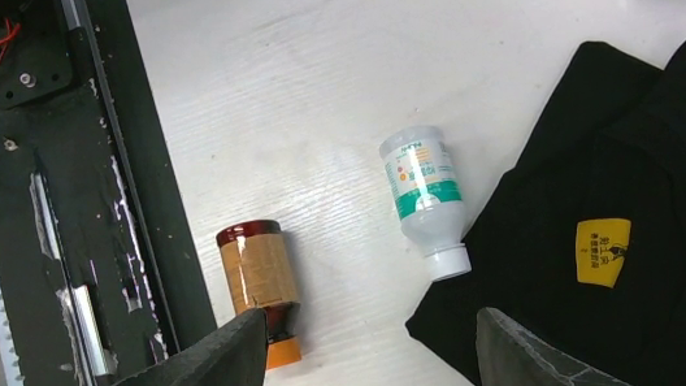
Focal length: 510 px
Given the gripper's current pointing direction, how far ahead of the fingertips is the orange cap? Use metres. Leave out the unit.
0.083
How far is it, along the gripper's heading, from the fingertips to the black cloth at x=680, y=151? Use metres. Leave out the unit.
0.175
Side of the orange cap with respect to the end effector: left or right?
left
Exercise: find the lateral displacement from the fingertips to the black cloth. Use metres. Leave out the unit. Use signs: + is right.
0.196
